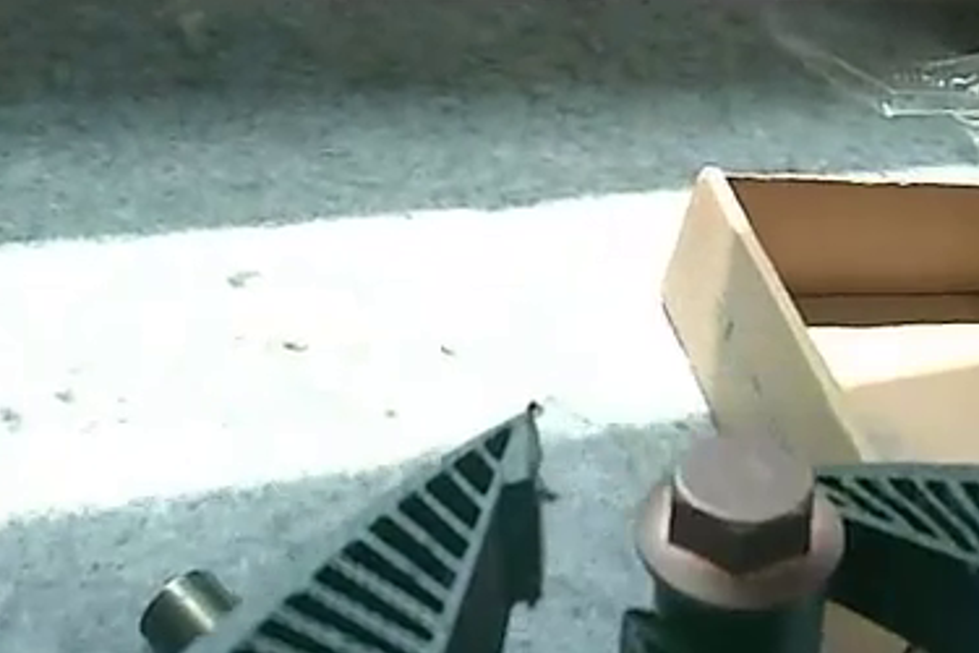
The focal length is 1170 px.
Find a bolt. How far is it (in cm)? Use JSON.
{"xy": [740, 492], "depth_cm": 11.7}
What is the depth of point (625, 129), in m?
0.460
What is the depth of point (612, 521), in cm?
30.3
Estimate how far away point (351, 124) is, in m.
0.417
